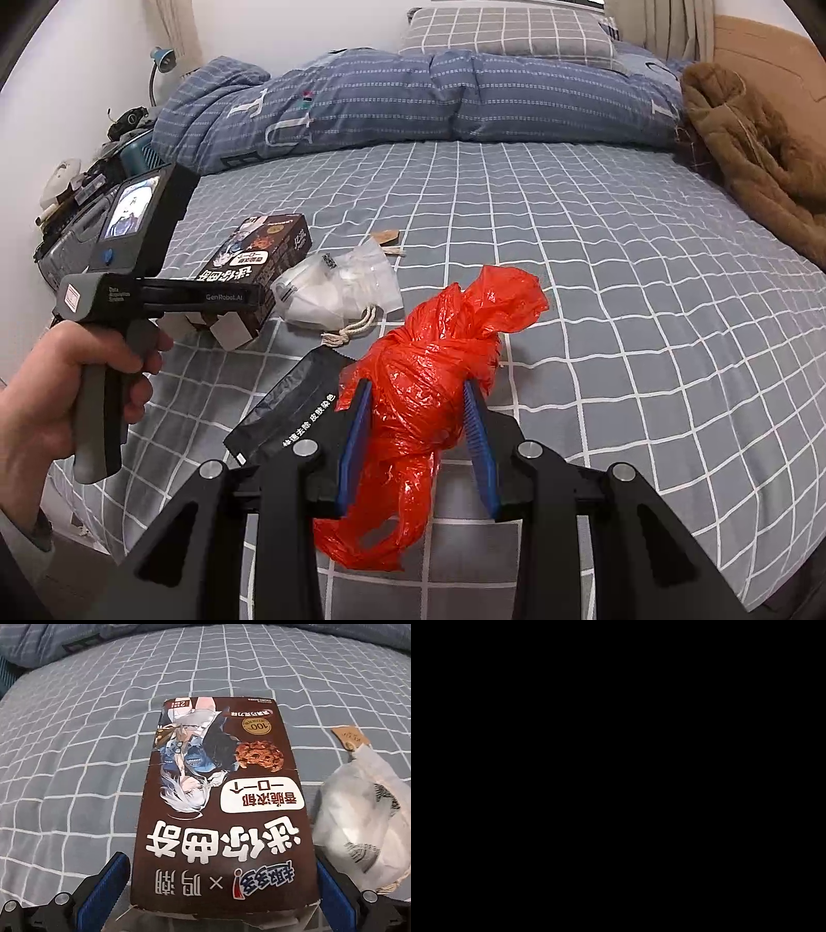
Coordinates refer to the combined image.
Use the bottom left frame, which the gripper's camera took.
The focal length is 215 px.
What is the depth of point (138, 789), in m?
0.172
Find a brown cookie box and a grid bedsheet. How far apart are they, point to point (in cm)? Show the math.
Brown cookie box: pixel (222, 811), depth: about 10.7 cm
Grid bedsheet: pixel (60, 783), depth: about 18.3 cm
Gap in the image plane: about 16.8 cm
Depth gap = 18.3 - 10.7 = 7.6 cm
Total distance = sqrt(gap in the image plane^2 + depth gap^2) = sqrt(16.8^2 + 7.6^2) = 18.4 cm
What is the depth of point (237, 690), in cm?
24.3
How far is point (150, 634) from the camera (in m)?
0.428
